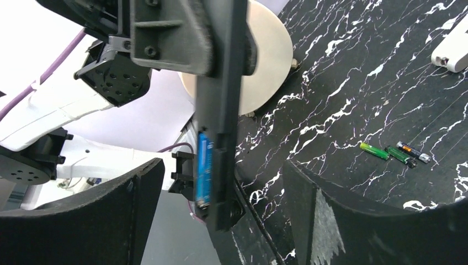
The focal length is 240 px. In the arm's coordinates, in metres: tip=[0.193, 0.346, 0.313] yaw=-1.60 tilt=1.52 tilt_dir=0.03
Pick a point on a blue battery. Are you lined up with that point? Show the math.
Blue battery: pixel (205, 143)
Where the gripper would land if it went straight down: (379, 236)
Gap right in the picture ≈ 0.014 m, after correcting for the viewing angle (in raw pixels, the point is left of the landing spot)
Gap up in the picture ≈ -0.004 m
Picture right, in the arm's axes = (cos(yaw), sin(yaw)) = (cos(-1.60), sin(-1.60)) = (-0.029, -1.000)
Picture up, in the arm's axes = (-sin(yaw), cos(yaw)) = (1.000, -0.029)
Move = gap right × picture right + gap up × picture up = 0.014 × (-0.029, -1.000) + (-0.004) × (1.000, -0.029) = (-0.004, -0.014) m
New position = tip + move = (0.193, 0.346) + (-0.004, -0.014) = (0.189, 0.332) m
Distance to move = √((-0.004)² + (-0.014)²) = 0.015 m
Lined up (within 0.02 m)? 0.015 < 0.02, so yes
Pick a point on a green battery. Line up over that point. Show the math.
Green battery: pixel (379, 153)
Where the gripper would land if it went straight down: (379, 236)
Gap right in the picture ≈ 0.042 m
Gap up in the picture ≈ 0.106 m
Picture right, in the arm's axes = (cos(yaw), sin(yaw)) = (cos(-1.60), sin(-1.60)) = (-0.029, -1.000)
Picture up, in the arm's axes = (-sin(yaw), cos(yaw)) = (1.000, -0.029)
Move = gap right × picture right + gap up × picture up = 0.042 × (-0.029, -1.000) + 0.106 × (1.000, -0.029) = (0.105, -0.045) m
New position = tip + move = (0.193, 0.346) + (0.105, -0.045) = (0.298, 0.301) m
Distance to move = √(0.105² + (-0.045)²) = 0.114 m
Lined up to begin with (within 0.02 m)? 0.114 ≥ 0.02, so no
